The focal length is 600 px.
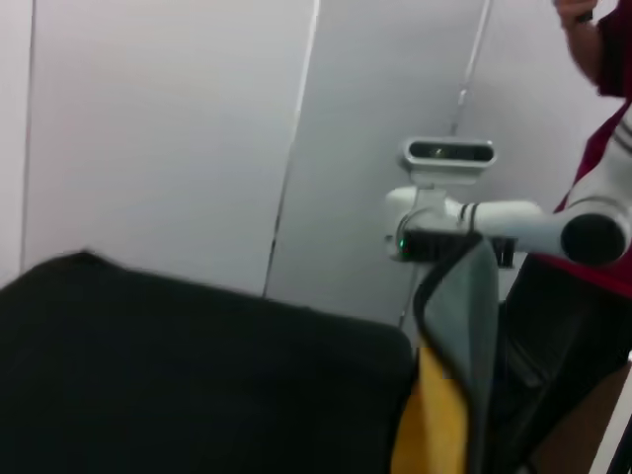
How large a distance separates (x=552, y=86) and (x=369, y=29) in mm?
433

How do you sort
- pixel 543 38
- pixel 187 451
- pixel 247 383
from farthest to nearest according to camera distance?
pixel 543 38
pixel 247 383
pixel 187 451

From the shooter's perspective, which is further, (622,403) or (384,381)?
(622,403)

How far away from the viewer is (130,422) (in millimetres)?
637

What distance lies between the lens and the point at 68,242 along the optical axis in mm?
937

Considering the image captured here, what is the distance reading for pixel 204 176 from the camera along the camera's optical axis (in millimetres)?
909

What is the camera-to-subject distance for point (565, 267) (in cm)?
92.1

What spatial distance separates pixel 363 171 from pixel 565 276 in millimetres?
626

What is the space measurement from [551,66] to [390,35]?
366 millimetres

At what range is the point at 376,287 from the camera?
1526 mm

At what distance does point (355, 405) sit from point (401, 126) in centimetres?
85.2

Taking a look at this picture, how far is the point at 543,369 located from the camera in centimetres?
93.1

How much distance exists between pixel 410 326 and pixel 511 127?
1.808 feet

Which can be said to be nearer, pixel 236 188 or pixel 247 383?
pixel 247 383

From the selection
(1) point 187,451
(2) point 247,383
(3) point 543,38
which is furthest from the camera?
(3) point 543,38

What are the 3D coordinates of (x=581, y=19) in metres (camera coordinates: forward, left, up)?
(0.922, -0.412, 0.335)

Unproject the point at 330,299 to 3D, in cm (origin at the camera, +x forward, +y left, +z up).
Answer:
(152.8, -5.3, -15.3)

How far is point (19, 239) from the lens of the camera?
91.7cm

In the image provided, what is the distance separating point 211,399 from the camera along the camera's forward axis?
695 mm

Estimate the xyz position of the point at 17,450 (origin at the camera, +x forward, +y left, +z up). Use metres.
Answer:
(0.575, 0.277, -0.200)

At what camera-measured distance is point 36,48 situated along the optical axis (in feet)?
2.769

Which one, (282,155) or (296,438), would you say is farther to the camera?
(282,155)

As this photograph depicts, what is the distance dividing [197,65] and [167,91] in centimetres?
5.8
